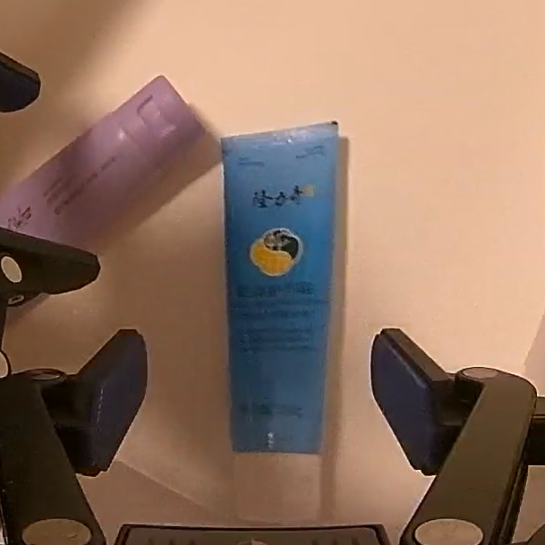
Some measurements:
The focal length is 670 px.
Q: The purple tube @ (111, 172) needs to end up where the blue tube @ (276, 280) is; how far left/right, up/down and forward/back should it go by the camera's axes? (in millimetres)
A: right 58; down 36; back 13
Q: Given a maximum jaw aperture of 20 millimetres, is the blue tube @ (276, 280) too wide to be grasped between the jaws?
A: Yes.
